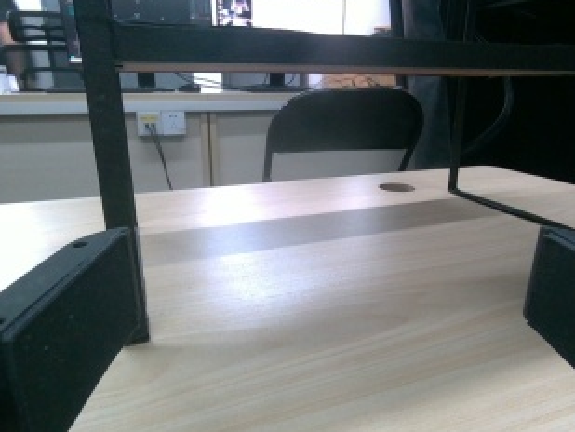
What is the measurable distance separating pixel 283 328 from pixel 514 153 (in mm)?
1516

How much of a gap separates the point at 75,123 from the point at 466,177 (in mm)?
1282

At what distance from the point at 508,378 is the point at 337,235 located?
237 mm

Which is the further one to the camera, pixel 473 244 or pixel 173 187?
pixel 173 187

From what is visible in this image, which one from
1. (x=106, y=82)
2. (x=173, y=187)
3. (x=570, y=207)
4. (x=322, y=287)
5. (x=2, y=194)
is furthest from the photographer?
(x=173, y=187)

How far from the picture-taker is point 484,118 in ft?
5.135

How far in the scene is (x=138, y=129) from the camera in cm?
151.4

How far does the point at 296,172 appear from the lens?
1740 mm

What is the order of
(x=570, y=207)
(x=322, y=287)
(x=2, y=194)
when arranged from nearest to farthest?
(x=322, y=287) < (x=570, y=207) < (x=2, y=194)

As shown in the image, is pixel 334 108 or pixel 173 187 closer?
pixel 334 108

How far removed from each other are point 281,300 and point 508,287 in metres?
0.185

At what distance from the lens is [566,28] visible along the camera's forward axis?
47.23 inches

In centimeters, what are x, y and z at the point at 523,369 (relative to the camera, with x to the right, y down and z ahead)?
(13.7, 8.9, 23.2)

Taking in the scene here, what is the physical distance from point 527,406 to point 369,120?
1.055 m

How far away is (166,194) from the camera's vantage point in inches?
23.68

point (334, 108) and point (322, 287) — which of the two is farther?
point (334, 108)

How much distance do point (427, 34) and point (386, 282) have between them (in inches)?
56.41

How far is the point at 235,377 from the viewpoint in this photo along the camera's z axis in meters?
0.226

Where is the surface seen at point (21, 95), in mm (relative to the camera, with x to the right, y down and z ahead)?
(-865, -391, 1313)

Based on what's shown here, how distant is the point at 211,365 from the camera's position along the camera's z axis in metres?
0.234

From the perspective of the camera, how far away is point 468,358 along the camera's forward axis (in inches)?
9.51

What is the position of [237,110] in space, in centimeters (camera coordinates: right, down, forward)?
(-20.1, -42.2, 162.6)

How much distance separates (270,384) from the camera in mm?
221
